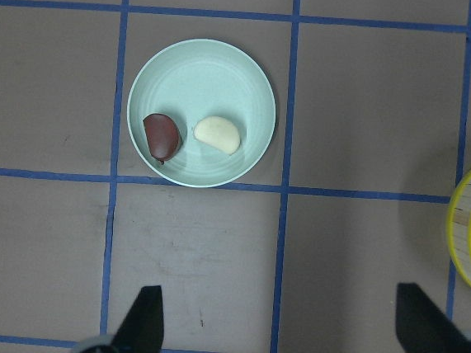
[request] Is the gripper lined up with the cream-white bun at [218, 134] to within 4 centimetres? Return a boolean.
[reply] false
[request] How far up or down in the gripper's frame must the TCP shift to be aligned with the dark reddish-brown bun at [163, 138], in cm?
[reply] up: 4.5 centimetres
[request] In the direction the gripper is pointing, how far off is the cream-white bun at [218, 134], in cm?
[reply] 34.6 centimetres
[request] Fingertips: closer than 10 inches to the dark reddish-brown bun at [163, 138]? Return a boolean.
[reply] false
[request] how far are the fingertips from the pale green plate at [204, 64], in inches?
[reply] 16.8 inches
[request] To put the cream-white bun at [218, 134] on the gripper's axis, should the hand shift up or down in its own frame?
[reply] up
